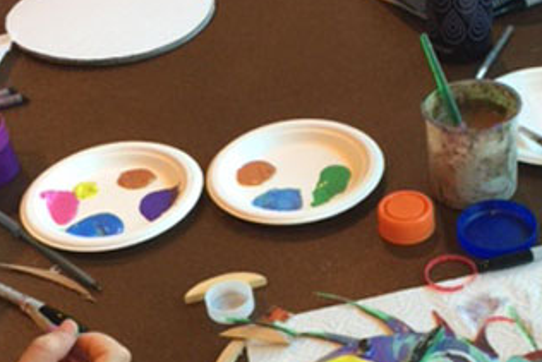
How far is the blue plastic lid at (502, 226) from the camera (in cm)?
92.6
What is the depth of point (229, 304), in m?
0.88
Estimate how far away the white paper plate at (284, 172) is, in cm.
102.8
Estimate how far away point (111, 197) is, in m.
1.02
